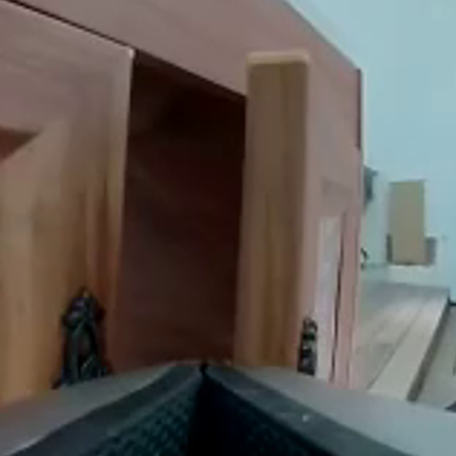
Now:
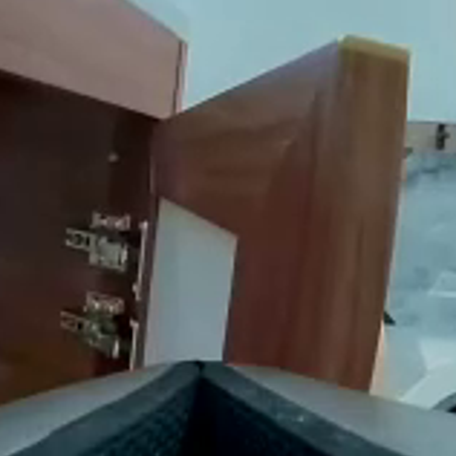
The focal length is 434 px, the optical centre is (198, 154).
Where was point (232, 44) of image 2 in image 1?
hidden
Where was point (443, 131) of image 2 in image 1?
out of view
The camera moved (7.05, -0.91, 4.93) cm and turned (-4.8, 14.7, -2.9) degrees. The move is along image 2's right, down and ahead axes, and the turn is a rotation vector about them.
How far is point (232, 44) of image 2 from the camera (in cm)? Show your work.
Match in image 1: hidden, so can't triangulate
Depth by eye ~ 308.7 cm
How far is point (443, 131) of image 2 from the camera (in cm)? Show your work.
Match in image 1: out of view, so can't triangulate
Depth by eye ~ 256.7 cm
